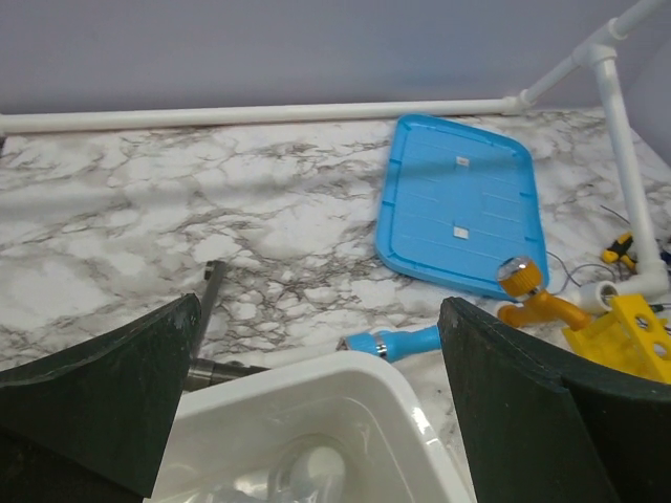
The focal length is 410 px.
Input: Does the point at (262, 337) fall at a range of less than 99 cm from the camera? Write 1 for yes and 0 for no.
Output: 1
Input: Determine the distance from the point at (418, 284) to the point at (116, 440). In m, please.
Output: 0.463 m
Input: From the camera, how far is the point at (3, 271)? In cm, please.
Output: 45.4 cm
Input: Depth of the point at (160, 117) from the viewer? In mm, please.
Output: 609 mm
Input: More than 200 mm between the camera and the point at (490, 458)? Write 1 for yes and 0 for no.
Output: 0
